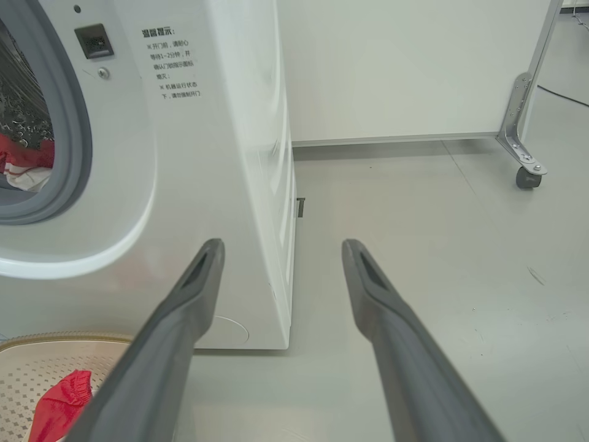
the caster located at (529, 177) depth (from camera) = 27.4 inches.
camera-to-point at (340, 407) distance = 15.9 inches.
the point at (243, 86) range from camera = 8.5 inches.
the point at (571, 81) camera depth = 44.7 inches.
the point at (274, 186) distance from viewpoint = 13.9 inches.
